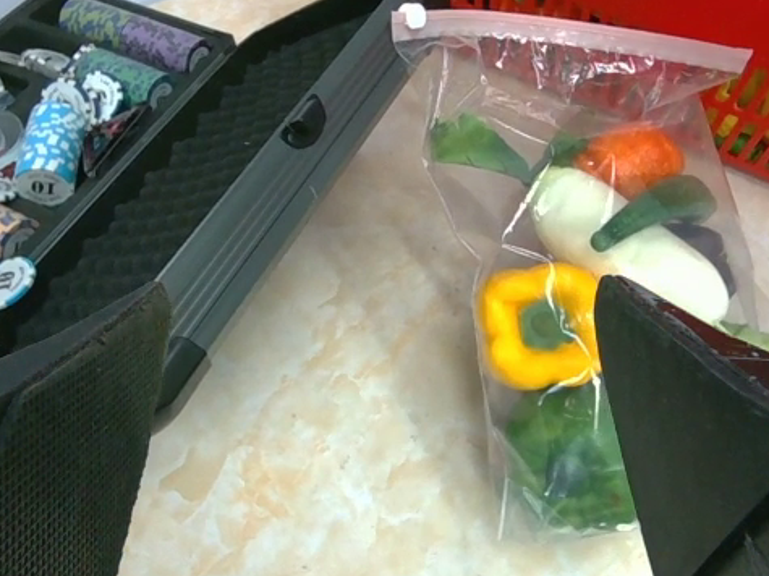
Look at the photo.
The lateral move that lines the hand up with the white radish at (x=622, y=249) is 13.0 cm right.
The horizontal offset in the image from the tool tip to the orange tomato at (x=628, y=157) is 15.2 cm right.
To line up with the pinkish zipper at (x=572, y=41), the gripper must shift right.
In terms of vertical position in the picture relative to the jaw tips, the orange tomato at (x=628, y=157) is further up.
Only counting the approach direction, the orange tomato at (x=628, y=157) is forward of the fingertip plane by 22.4 cm.
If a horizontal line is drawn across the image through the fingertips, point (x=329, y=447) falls below it.
